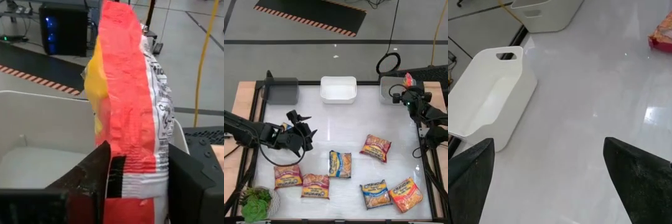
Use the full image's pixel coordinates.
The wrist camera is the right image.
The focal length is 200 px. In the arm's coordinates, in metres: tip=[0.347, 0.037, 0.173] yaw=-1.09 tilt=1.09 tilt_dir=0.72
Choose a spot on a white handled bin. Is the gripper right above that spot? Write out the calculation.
White handled bin: at (486, 99)
Spot straight below the gripper: (604, 218)
Error right in the image ≈ -0.201 m
Error up in the image ≈ 0.265 m
Image right, in the arm's axes = (cos(yaw), sin(yaw)) = (cos(-1.09), sin(-1.09)) = (0.462, -0.887)
Image up, in the arm's axes = (-sin(yaw), cos(yaw)) = (0.887, 0.462)
Move = error right · image right + error up · image up = -0.201 · (0.462, -0.887) + 0.265 · (0.887, 0.462) = (0.142, 0.301) m
Target = tip + move = (0.347, 0.037) + (0.142, 0.301) = (0.489, 0.338) m
Distance to move = √(0.142² + 0.301²) = 0.333 m
Lined up (within 0.02 m)? 0.333 ≥ 0.02, so no
